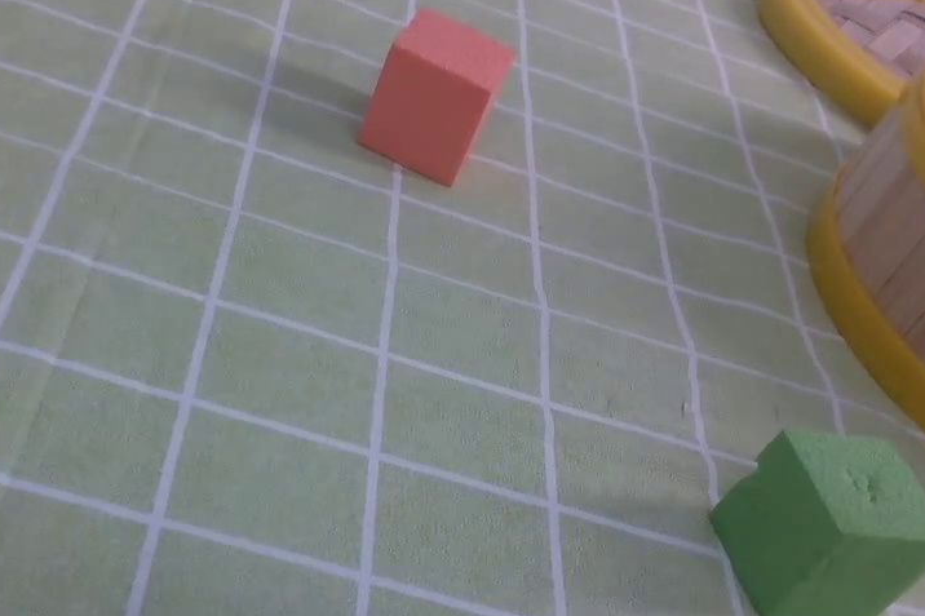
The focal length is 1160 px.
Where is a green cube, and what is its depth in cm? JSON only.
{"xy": [830, 526], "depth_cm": 27.0}
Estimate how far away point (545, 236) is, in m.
0.380
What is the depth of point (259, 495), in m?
0.266
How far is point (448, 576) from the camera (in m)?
0.266
